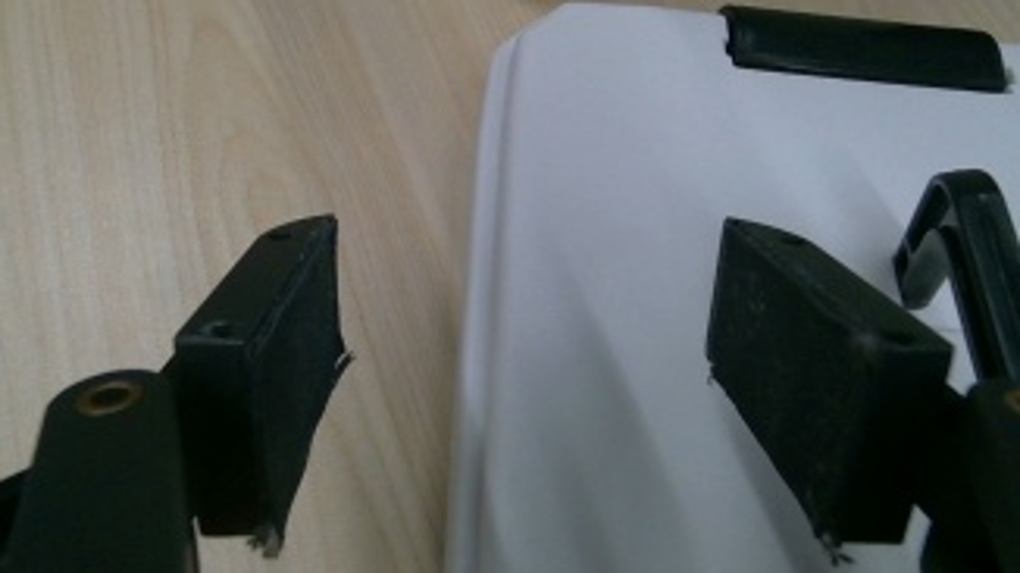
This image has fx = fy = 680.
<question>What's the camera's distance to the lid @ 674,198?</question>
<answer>~14.2 cm</answer>
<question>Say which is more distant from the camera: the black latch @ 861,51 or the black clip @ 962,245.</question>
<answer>the black latch</answer>
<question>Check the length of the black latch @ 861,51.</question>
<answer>~6.6 cm</answer>
